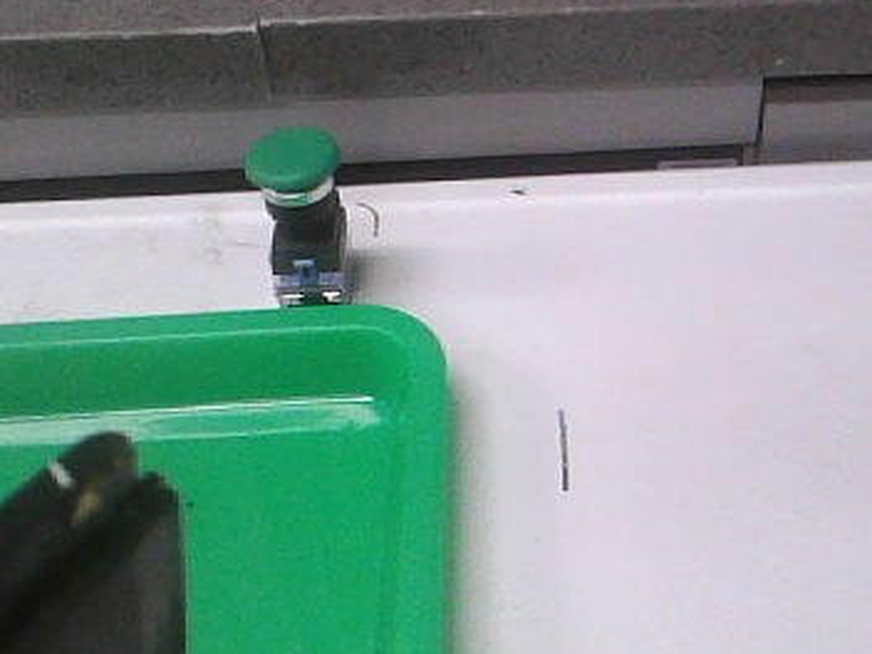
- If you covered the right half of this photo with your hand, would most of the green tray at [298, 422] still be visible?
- Yes.
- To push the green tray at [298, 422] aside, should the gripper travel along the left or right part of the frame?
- Left.
